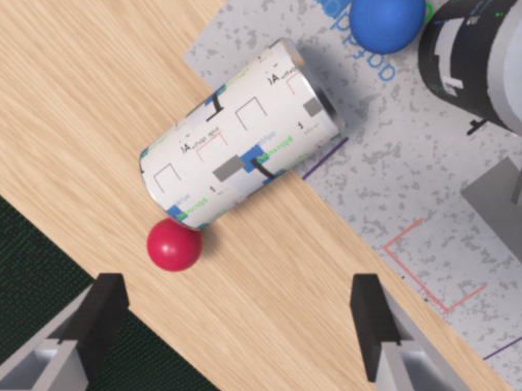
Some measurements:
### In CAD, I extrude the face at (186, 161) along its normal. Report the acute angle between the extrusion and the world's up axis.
21°

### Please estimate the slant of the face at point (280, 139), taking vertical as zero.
72°

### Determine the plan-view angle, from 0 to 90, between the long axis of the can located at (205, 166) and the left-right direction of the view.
37°

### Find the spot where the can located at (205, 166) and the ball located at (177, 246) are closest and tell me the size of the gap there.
0.5 in

